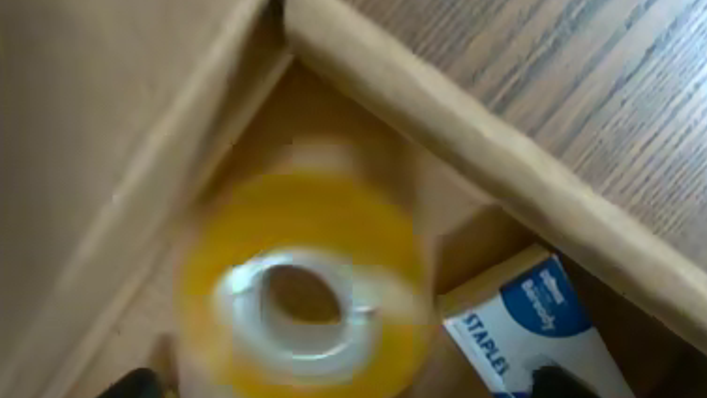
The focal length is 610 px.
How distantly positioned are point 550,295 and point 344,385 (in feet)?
0.173

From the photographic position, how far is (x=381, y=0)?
0.143 metres

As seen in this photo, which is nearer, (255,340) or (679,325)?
(255,340)

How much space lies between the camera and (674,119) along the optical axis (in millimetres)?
153

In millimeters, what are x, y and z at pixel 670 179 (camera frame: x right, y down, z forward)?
(82, -5, 157)

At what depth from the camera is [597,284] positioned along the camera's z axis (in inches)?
6.31

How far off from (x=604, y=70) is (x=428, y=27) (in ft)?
0.149

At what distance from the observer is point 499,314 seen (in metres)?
0.145

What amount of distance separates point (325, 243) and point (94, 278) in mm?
65

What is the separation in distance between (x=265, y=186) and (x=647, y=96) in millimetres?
98

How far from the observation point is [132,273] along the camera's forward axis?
155 millimetres

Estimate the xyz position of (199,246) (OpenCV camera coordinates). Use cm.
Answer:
(-3.3, 1.0, 13.1)

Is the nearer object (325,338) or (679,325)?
(325,338)

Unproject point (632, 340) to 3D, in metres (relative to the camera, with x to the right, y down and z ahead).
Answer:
(0.075, 0.038, 0.163)

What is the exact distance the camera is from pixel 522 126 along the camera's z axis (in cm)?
15.1

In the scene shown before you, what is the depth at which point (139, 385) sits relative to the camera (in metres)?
0.086

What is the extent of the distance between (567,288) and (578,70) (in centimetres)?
5.3

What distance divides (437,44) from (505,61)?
0.017 meters

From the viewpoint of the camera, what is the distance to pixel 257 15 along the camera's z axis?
14.2cm

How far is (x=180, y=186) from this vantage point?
0.495 ft
